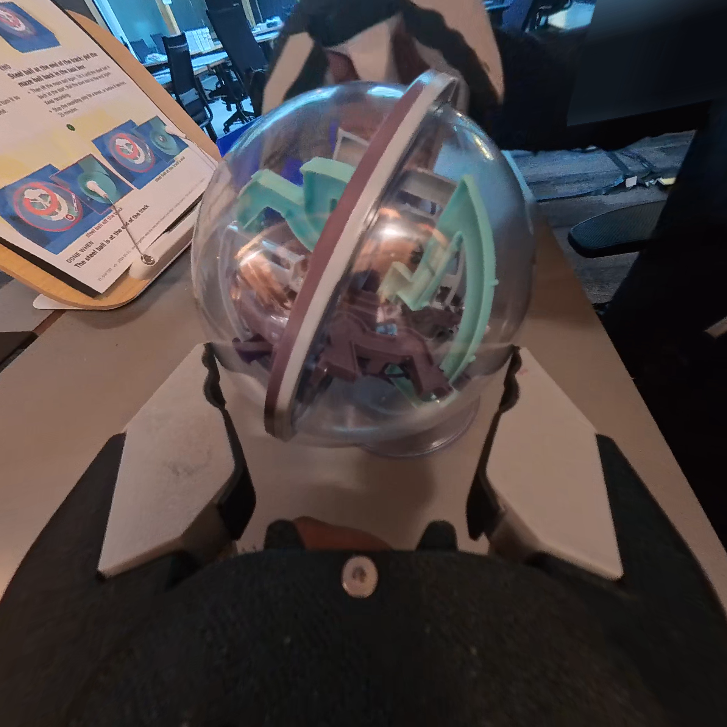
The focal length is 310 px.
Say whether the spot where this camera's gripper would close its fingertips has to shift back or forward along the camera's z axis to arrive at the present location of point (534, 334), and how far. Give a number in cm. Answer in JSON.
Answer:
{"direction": "forward", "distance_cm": 9.3}

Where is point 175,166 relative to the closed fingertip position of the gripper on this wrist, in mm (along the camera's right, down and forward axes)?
(-244, -241, 245)

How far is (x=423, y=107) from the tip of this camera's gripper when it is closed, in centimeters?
9.0

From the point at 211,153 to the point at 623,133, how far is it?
1.706ft

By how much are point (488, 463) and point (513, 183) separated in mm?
92

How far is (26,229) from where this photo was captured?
26.6 centimetres

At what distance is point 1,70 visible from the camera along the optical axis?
11.12 inches

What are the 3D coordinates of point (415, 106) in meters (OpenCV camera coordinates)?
(0.014, -0.068, 0.081)

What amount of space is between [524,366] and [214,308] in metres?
0.111

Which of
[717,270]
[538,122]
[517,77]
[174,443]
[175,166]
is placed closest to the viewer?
[174,443]

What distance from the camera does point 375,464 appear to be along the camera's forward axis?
0.649 ft

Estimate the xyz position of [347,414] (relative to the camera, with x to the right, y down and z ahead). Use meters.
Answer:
(-0.005, 0.017, 0.102)

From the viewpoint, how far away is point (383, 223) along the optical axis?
8.6cm

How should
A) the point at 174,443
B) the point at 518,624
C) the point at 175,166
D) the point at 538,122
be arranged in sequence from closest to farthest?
the point at 518,624 < the point at 174,443 < the point at 538,122 < the point at 175,166

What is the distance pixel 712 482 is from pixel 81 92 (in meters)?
0.687

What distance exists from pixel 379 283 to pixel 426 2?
0.567 ft

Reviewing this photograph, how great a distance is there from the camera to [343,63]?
0.656 feet

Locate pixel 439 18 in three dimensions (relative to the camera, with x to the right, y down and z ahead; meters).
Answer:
(0.038, -0.171, 0.151)

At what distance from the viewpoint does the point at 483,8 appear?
5.66 inches

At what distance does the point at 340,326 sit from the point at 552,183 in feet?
8.210

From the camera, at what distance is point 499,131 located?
1.096ft

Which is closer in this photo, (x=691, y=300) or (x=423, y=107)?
(x=423, y=107)

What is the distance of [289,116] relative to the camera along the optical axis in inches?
3.89

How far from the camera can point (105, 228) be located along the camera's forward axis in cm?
31.3

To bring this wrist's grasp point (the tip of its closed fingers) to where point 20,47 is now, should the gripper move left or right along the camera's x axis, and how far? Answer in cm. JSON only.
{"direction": "left", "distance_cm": 33.7}

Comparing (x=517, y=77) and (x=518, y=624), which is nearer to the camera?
(x=518, y=624)
